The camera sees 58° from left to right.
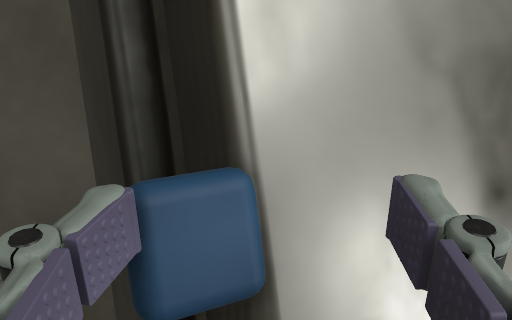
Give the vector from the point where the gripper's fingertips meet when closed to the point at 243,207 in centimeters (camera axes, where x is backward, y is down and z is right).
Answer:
(-2.5, -0.2, -0.5)

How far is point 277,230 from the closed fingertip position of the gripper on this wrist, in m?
0.054

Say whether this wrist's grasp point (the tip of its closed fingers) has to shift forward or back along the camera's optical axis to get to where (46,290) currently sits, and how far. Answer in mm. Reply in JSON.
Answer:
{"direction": "back", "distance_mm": 40}

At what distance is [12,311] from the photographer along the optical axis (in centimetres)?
9.1

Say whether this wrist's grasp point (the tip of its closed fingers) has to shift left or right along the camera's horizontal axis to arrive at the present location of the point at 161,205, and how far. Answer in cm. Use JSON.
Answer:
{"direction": "left", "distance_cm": 3.1}

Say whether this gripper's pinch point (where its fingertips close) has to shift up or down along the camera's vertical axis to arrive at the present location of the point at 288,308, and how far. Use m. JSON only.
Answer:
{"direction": "down", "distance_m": 0.043}

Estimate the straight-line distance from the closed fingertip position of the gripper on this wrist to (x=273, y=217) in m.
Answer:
0.052

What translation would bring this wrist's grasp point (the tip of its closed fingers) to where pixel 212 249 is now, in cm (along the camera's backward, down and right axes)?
(-2.0, 1.2, -1.5)

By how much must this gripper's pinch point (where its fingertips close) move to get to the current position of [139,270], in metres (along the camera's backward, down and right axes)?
(-0.012, 0.017, -0.038)

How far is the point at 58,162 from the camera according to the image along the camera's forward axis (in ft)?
3.070

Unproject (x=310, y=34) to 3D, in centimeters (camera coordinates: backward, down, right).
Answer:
(-19.9, -5.4, 2.4)

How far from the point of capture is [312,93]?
0.199 metres

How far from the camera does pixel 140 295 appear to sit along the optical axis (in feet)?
0.496

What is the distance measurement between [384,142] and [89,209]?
142 mm

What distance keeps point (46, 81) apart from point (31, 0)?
0.162m

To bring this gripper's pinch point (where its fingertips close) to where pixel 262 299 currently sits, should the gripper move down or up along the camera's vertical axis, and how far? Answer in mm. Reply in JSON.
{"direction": "down", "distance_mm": 39}

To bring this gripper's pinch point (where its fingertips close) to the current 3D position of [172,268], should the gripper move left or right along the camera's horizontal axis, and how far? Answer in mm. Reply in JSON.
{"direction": "left", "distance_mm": 28}

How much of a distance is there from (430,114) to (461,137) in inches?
0.98

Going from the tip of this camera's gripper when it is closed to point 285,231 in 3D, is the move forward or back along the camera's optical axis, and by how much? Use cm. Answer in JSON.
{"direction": "forward", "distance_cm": 5.4}

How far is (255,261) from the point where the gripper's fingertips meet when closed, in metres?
0.033
